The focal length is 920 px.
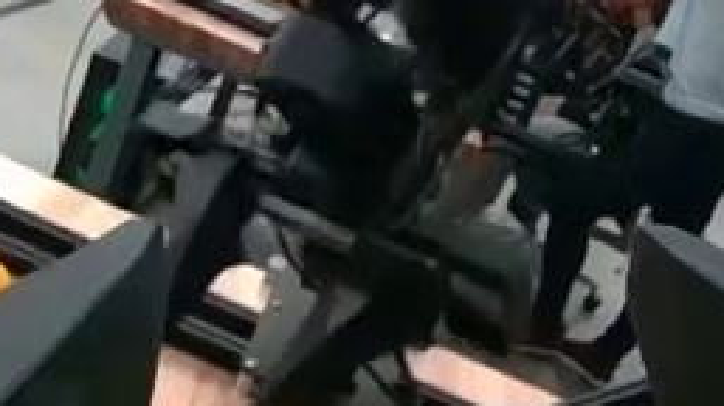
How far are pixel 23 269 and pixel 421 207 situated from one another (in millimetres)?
438

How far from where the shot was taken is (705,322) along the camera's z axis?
9.1 cm

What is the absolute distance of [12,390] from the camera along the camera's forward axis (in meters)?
0.066

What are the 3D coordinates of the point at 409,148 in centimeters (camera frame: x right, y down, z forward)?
(2.2, -2.7, 44.0)

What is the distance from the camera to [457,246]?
43.5cm

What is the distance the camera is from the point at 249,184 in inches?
18.02

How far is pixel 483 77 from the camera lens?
1.448 feet

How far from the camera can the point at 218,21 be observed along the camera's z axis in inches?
70.43

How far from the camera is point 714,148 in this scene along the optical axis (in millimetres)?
2422

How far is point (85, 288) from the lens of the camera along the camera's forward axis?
0.278 ft

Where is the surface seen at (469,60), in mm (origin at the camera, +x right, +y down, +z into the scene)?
(51, -69, 439)

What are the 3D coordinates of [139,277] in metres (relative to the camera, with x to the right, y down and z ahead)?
(-0.023, 0.007, 0.093)

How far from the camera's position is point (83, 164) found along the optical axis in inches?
88.44
